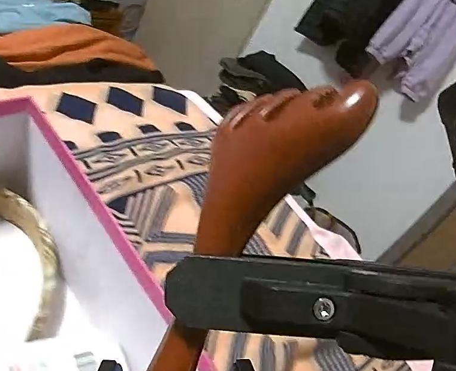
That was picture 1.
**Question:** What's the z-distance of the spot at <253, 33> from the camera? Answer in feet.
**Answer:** 5.6

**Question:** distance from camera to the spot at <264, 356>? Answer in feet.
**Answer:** 0.9

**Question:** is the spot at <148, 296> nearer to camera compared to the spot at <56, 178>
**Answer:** Yes

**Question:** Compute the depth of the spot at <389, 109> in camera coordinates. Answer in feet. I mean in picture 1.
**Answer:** 4.5

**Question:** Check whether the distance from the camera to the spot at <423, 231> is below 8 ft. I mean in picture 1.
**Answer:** Yes

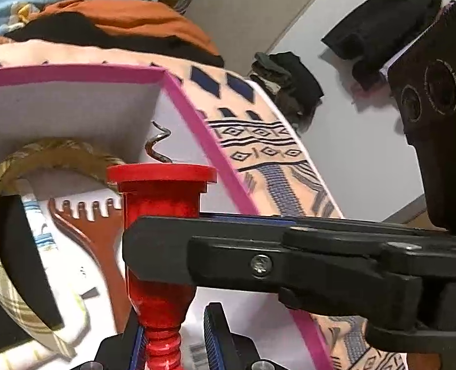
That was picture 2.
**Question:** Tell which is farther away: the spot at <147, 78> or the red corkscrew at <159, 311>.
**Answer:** spot at <147, 78>

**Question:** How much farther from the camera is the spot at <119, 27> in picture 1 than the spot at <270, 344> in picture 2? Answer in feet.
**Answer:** 6.6

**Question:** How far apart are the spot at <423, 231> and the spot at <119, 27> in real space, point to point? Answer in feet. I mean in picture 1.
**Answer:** 6.7

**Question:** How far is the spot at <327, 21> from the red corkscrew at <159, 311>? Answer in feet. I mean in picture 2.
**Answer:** 5.7

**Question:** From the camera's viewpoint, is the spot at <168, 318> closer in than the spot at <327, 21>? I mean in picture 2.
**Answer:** Yes

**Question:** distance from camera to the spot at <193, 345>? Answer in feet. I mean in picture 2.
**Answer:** 0.6

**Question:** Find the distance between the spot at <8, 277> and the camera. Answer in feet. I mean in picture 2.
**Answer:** 0.4

